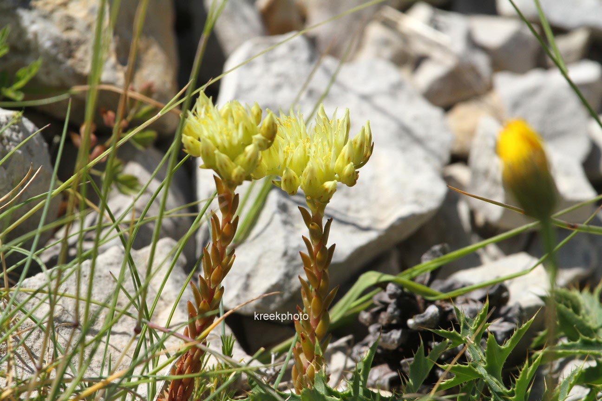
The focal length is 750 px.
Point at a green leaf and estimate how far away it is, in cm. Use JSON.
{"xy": [502, 350], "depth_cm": 26.0}
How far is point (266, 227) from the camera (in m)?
0.378
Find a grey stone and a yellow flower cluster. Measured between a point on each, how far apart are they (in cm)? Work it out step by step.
Grey stone: pixel (356, 207), depth: about 41.5 cm
Yellow flower cluster: pixel (317, 155), depth: about 24.0 cm
Offset in the image plane: about 3.2 cm
Depth offset = 41.5 - 24.0 = 17.5 cm
Total distance = sqrt(offset in the image plane^2 + depth offset^2) = sqrt(3.2^2 + 17.5^2) = 17.8 cm
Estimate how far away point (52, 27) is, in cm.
39.5
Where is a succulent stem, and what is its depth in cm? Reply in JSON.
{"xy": [313, 297], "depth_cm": 24.6}
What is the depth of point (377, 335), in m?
0.324
